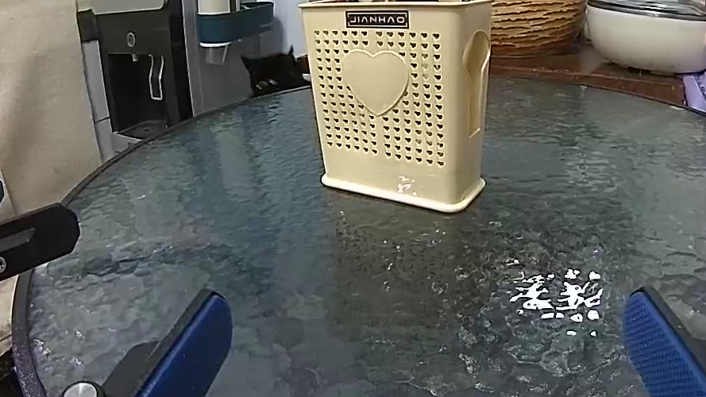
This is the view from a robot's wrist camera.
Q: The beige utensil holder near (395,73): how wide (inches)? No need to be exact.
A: 5
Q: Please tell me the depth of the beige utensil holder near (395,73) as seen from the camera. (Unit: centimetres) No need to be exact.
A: 35
